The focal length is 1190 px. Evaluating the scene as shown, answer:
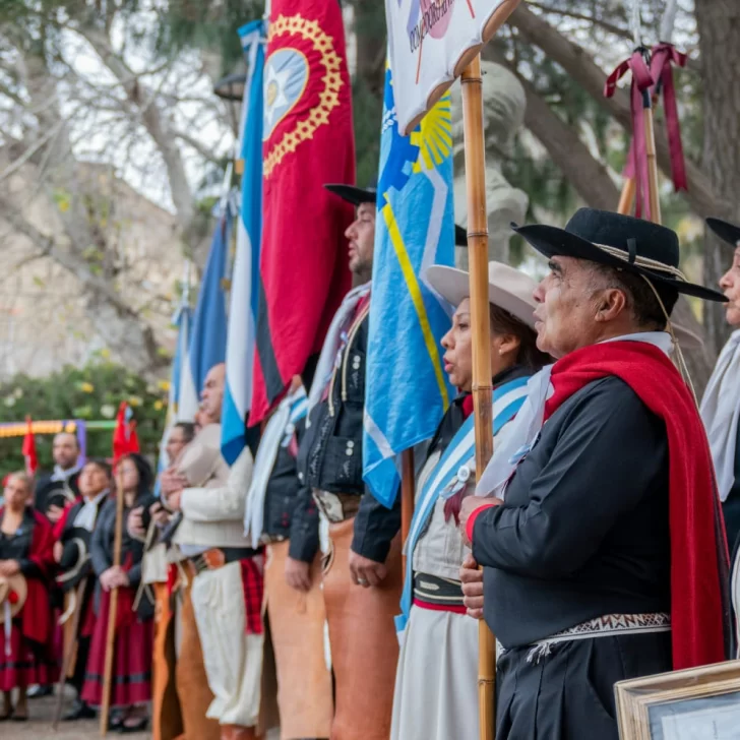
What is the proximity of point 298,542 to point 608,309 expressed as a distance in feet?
8.40

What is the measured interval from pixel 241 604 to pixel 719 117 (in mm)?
3872

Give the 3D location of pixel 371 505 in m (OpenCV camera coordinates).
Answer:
(0.01, 0.47, 4.10)

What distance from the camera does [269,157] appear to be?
18.5 feet

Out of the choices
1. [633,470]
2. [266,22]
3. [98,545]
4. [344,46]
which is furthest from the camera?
[98,545]

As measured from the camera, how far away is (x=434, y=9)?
3.24 m

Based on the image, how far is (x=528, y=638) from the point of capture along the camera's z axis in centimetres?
256

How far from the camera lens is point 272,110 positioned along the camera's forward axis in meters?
5.70

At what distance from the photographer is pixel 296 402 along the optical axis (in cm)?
563

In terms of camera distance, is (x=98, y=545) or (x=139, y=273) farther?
(x=139, y=273)

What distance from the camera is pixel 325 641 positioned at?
511cm

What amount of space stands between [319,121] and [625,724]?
3.98 metres

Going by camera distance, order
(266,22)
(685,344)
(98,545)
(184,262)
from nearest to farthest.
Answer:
(685,344) → (266,22) → (98,545) → (184,262)

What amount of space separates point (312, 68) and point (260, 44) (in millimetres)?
1322

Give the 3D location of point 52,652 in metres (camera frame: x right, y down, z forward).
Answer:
(-2.55, 2.27, 9.59)

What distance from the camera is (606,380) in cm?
253

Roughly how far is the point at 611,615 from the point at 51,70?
1038 cm

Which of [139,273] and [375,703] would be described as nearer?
[375,703]

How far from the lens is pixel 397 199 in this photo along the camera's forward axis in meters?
4.22

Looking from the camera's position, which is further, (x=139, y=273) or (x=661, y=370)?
(x=139, y=273)

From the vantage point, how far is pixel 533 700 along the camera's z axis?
2.54 m

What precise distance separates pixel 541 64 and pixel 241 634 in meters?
4.61

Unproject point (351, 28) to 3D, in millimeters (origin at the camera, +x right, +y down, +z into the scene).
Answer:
(-131, -2378, 8320)
